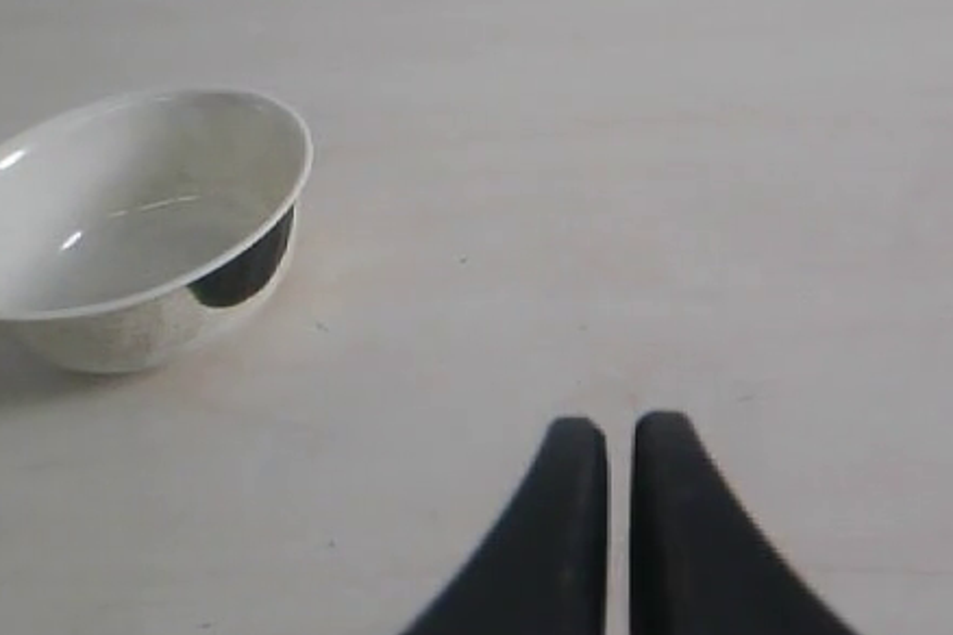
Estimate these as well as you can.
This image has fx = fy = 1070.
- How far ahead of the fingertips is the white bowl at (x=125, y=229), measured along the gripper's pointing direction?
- 28.4 cm
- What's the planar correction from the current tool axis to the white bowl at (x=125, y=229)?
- left by 18.6 cm / down by 8.0 cm
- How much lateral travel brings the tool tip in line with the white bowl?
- left by 18.6 cm
